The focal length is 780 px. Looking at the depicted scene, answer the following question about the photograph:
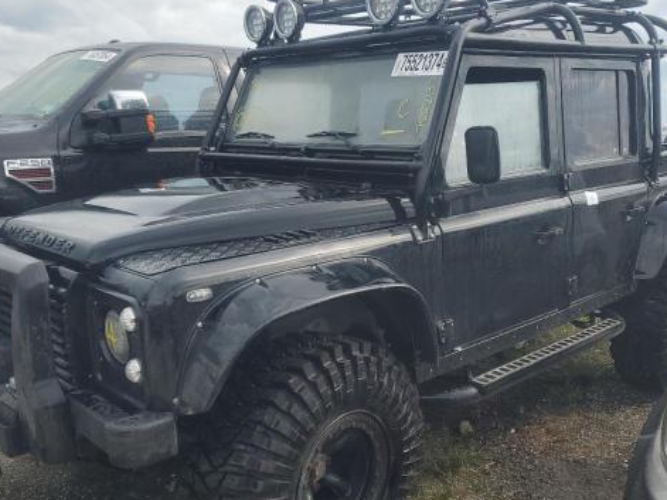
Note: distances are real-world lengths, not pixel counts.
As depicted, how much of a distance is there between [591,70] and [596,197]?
2.19 ft

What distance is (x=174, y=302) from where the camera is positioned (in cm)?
239

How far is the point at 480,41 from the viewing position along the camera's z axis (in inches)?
132

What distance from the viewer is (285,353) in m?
2.70

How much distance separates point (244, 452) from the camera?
2.52 m

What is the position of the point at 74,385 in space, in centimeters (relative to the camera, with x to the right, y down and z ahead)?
(-87, 46, 264)

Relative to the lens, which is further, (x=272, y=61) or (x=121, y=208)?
(x=272, y=61)

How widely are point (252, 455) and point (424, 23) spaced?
204cm

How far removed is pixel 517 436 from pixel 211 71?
10.3 ft

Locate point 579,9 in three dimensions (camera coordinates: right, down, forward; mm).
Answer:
(1309, -1277, 4155)

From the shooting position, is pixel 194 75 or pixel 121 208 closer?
pixel 121 208

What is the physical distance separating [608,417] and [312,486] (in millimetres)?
2322

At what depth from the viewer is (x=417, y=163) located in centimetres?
316

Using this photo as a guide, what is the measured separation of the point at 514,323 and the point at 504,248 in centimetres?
38

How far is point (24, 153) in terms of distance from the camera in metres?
4.51

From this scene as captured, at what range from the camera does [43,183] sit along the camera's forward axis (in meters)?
4.59

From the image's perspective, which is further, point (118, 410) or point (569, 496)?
point (569, 496)

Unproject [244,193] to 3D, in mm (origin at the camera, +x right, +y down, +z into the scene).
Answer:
(-358, -227, 3181)

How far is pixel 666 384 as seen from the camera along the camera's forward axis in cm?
465

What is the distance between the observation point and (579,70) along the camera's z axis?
399 centimetres

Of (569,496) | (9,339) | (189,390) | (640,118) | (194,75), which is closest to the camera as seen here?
(189,390)

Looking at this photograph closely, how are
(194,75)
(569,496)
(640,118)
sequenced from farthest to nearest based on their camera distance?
1. (194,75)
2. (640,118)
3. (569,496)

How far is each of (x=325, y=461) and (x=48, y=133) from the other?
284 cm
